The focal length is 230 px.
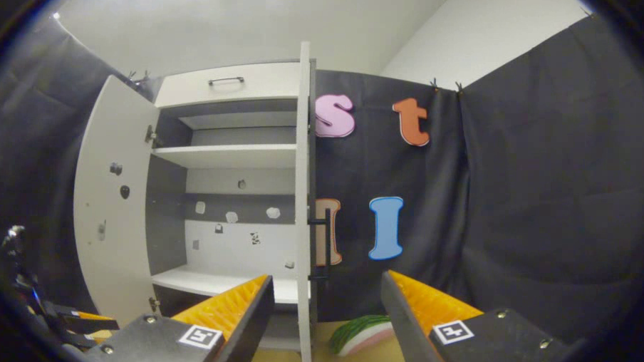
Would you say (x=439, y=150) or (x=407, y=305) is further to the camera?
(x=439, y=150)

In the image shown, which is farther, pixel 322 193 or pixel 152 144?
pixel 322 193

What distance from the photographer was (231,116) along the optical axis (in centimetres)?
72.8

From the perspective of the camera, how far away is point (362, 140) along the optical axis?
39.45 inches

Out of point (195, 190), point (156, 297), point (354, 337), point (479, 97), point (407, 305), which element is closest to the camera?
point (407, 305)

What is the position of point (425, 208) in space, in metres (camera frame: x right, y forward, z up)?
(0.488, 0.989, -0.147)

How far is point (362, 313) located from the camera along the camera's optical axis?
2.876 ft

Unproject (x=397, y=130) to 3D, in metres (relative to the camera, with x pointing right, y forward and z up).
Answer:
(0.367, 1.037, 0.276)

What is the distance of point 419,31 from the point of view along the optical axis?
1637mm

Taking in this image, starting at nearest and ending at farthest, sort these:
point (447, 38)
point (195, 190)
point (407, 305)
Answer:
point (407, 305) < point (195, 190) < point (447, 38)

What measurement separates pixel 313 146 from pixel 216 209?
502 mm

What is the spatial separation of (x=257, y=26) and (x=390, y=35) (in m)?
1.345

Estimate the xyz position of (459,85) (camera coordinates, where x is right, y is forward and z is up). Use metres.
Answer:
(0.885, 1.162, 0.698)

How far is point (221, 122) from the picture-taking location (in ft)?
2.553

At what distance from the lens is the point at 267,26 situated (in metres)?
1.676

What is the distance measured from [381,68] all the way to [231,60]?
1793 mm

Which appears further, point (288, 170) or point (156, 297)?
point (288, 170)

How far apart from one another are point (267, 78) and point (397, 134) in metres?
0.679

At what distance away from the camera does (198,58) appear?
76.72 inches

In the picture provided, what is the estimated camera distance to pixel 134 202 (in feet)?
1.513

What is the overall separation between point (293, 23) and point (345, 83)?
1.352 m

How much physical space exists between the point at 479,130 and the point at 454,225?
0.599 m

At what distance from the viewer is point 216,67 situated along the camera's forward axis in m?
0.607
